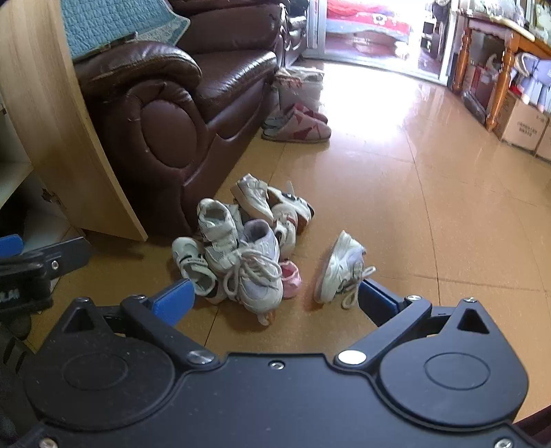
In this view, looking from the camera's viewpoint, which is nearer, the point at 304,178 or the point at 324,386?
the point at 324,386

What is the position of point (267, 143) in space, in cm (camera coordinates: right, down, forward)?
(-3.8, -29.1, 89.9)

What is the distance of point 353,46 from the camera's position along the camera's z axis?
109.53 inches

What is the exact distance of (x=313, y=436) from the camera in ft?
0.113

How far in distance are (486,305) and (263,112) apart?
100.4cm

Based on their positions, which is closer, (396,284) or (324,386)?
(324,386)

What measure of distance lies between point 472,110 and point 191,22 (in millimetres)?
1742

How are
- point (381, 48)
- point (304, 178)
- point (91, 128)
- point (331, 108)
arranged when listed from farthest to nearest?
point (381, 48) > point (331, 108) > point (304, 178) > point (91, 128)

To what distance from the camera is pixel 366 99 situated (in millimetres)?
1212

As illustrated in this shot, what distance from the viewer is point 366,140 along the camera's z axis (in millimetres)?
917

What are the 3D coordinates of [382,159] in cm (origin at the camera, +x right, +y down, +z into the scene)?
(36.9, -22.8, 83.7)

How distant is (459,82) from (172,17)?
2030mm

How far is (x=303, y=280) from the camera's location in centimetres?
54.0

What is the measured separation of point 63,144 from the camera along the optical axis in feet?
1.073

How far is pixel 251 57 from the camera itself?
2.410ft

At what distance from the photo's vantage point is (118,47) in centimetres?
27.5

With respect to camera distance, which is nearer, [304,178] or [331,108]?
[304,178]

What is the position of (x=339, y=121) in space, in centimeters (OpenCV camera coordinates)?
(26.3, -43.7, 101.6)

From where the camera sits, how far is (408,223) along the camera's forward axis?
2.102ft

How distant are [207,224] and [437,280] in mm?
538

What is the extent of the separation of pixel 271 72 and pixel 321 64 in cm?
110.3

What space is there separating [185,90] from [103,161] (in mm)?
222

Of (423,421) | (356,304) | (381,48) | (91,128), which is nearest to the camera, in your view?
(423,421)
